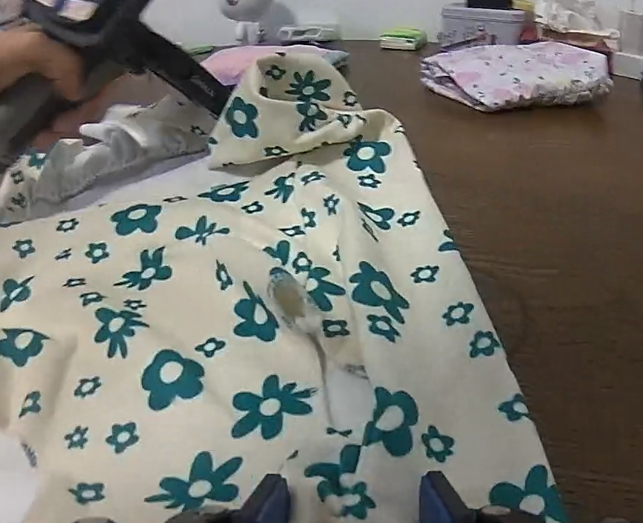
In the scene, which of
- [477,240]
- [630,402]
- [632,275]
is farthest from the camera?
[477,240]

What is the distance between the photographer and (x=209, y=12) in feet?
2.800

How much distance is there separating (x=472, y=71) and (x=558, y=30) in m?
0.195

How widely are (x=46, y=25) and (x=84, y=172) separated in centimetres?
13.0

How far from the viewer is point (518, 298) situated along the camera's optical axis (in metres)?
0.243

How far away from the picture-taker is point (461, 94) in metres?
0.478

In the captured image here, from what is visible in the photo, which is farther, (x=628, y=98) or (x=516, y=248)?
(x=628, y=98)

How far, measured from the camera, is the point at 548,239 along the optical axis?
283 millimetres

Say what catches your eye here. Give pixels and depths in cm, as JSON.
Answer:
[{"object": "tin box", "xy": [477, 27], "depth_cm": 62.9}]

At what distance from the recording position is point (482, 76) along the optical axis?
0.459 meters

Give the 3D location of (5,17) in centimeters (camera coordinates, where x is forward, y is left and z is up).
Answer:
(86.1, 61.9, 50.8)

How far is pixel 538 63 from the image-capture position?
465 millimetres

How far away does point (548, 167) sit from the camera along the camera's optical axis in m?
0.357

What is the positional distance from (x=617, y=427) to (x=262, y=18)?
0.809 meters

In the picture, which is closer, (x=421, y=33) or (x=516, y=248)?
(x=516, y=248)

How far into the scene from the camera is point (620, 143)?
393 millimetres

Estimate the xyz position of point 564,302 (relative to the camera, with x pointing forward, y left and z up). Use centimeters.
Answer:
(23.7, -11.4, -1.7)
